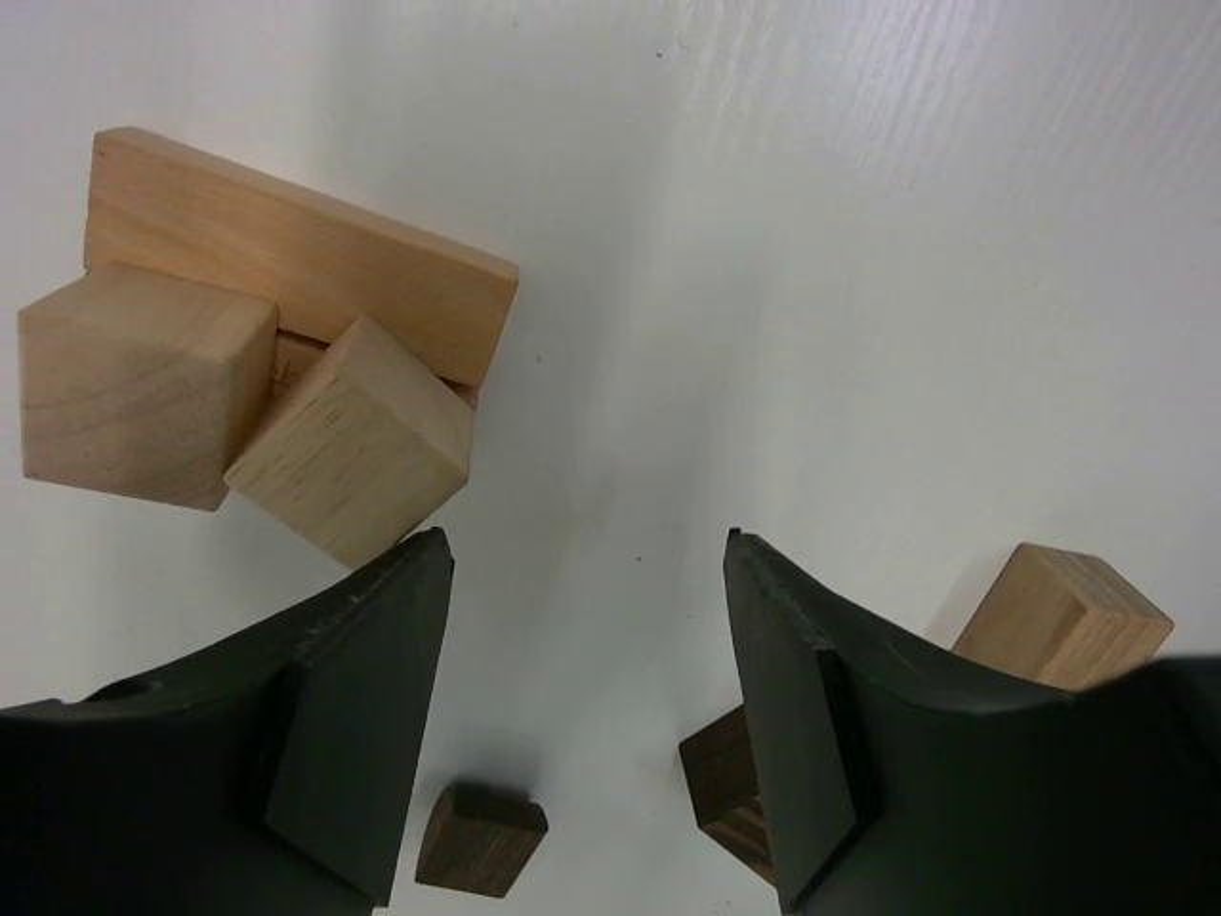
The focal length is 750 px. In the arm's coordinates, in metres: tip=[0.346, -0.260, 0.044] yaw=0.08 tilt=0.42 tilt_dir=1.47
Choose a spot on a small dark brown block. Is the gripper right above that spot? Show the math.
Small dark brown block: at (485, 831)
Where the gripper would land: (577, 470)
Offset right in the picture ≈ -0.032 m
Offset up in the picture ≈ -0.110 m
Picture right, in the arm's axes = (cos(yaw), sin(yaw)) = (cos(0.08), sin(0.08)) = (0.997, 0.080)
Picture up, in the arm's axes = (-sin(yaw), cos(yaw)) = (-0.080, 0.997)
Move = offset right * picture right + offset up * picture up = -0.032 * (0.997, 0.080) + (-0.110) * (-0.080, 0.997) = (-0.023, -0.112) m
Target = tip + move = (0.346, -0.260) + (-0.023, -0.112) = (0.323, -0.372) m
Length of the move = sqrt((-0.023)^2 + (-0.112)^2) = 0.114 m
Lined up (within 0.02 m)? 0.114 >= 0.02, so no
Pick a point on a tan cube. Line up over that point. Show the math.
Tan cube: at (363, 449)
Where the gripper would land: (577, 470)
Offset right in the picture ≈ -0.037 m
Offset up in the picture ≈ 0.030 m
Picture right, in the arm's axes = (cos(yaw), sin(yaw)) = (cos(0.08), sin(0.08)) = (0.997, 0.080)
Picture up, in the arm's axes = (-sin(yaw), cos(yaw)) = (-0.080, 0.997)
Move = offset right * picture right + offset up * picture up = -0.037 * (0.997, 0.080) + 0.030 * (-0.080, 0.997) = (-0.039, 0.027) m
Target = tip + move = (0.346, -0.260) + (-0.039, 0.027) = (0.307, -0.233) m
Length of the move = sqrt((-0.039)^2 + 0.027^2) = 0.047 m
Lined up before the move (within 0.02 m)? 0.047 >= 0.02, so no
